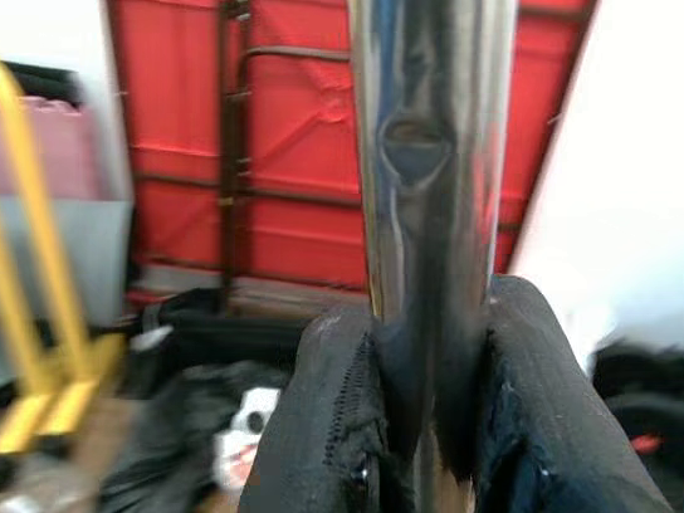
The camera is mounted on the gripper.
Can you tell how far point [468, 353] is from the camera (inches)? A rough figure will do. About 3 in.
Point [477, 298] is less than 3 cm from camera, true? Nope.
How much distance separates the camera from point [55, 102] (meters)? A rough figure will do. About 1.08 m.
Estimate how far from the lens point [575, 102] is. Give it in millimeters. About 1032 mm.
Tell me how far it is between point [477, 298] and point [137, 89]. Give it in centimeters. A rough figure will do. About 112 cm.
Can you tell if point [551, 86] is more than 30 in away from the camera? Yep.
